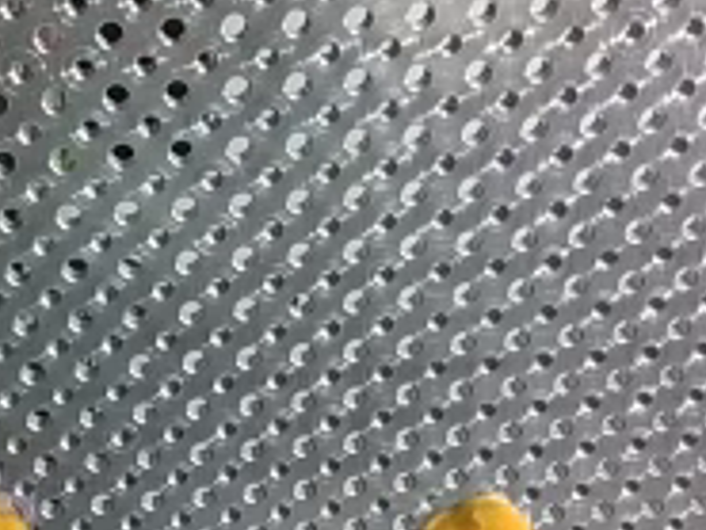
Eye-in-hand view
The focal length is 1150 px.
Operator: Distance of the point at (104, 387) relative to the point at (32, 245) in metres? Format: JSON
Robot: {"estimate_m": 0.061}
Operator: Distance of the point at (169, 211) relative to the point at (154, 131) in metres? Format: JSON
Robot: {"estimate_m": 0.028}
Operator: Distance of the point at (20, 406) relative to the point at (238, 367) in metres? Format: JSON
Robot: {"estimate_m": 0.083}
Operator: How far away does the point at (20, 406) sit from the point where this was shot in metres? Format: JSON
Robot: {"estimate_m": 0.414}
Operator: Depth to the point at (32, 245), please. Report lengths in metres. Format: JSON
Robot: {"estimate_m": 0.391}
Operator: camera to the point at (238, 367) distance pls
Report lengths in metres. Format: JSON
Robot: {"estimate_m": 0.423}
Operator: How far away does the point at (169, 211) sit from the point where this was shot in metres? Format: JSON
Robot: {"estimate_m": 0.395}
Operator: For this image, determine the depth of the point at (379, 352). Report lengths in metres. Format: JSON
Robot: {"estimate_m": 0.430}
